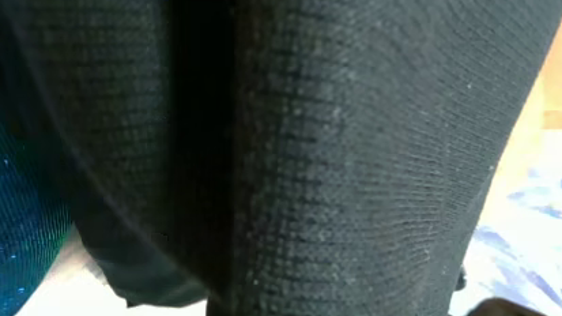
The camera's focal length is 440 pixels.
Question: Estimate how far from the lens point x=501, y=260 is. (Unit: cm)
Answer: 99.3 centimeters

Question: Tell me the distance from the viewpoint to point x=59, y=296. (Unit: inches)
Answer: 10.1 inches

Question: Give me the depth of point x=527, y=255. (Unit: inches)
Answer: 36.9 inches

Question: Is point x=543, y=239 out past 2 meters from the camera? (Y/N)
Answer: N

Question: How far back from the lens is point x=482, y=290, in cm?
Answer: 107.2 centimeters

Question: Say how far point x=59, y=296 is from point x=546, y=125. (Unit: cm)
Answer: 83.0 centimeters

